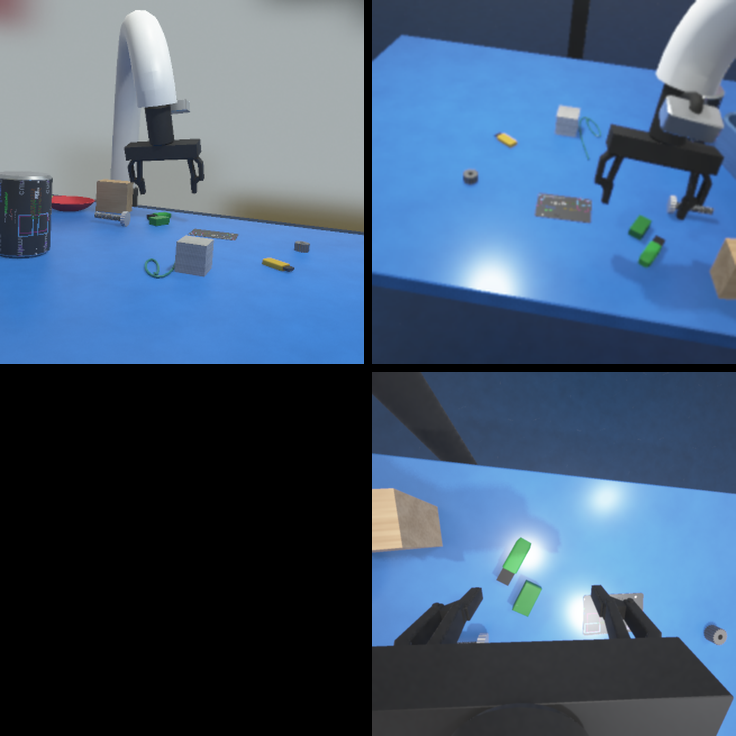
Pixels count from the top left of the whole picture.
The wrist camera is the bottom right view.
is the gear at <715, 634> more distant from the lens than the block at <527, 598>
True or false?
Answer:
True.
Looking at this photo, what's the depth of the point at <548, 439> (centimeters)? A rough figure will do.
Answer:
Roughly 98 cm.
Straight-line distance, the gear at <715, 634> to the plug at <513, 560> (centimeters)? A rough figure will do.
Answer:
My estimate is 30 cm.
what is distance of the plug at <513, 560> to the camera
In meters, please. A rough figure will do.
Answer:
It's about 0.20 m away.
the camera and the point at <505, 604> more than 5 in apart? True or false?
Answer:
True.
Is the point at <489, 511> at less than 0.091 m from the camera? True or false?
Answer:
False.
